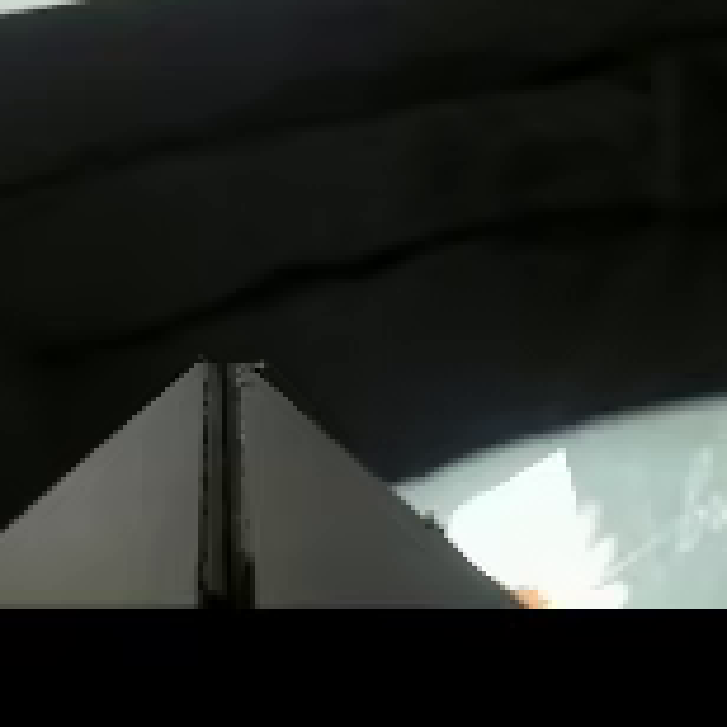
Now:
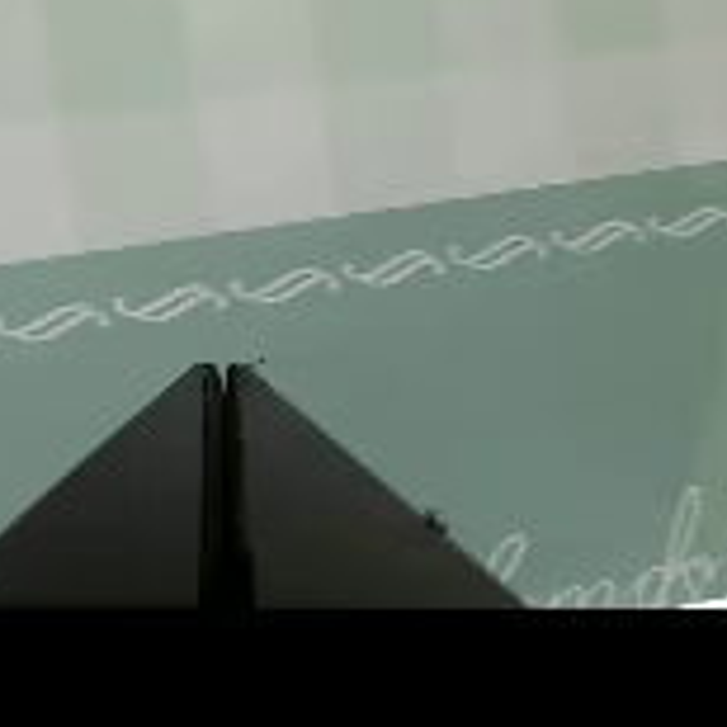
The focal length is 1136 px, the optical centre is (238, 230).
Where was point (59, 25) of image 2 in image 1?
out of view
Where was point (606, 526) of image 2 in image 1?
out of view
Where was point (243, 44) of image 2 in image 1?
out of view
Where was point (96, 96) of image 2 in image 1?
out of view
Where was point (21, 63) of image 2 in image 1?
out of view
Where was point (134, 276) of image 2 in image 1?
out of view
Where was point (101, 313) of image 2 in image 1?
out of view
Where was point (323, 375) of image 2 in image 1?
out of view
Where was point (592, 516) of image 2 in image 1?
out of view
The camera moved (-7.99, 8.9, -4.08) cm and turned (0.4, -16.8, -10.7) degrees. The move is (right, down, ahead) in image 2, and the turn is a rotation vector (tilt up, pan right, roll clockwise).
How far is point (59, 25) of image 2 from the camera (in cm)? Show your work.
In image 1: out of view, so can't triangulate
Estimated depth ≈ 32.1 cm
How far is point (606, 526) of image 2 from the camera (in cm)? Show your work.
In image 1: out of view, so can't triangulate
Estimated depth ≈ 36.9 cm
